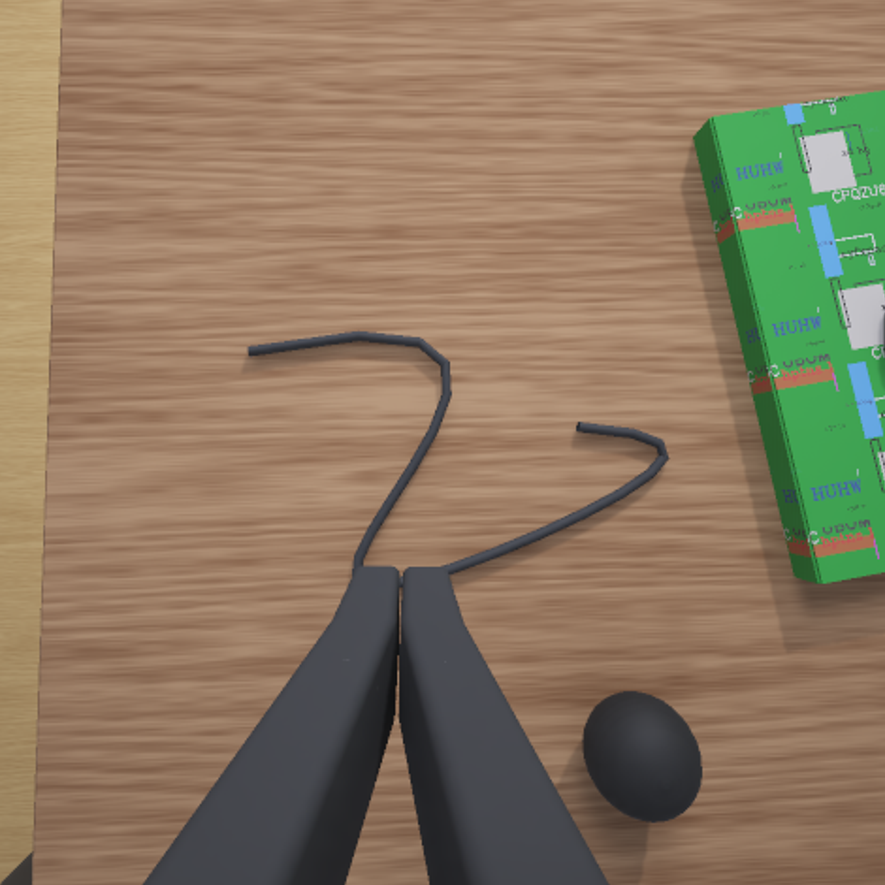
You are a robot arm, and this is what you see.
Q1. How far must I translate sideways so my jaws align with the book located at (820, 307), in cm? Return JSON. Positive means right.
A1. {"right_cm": 16.6}

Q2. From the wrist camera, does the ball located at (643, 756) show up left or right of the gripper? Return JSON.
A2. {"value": "right"}

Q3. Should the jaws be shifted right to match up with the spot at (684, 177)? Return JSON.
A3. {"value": true}

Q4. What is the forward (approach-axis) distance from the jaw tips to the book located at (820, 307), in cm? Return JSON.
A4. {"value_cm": 11.8}

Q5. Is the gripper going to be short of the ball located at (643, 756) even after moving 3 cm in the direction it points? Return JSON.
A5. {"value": true}

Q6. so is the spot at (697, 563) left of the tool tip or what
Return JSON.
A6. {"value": false}

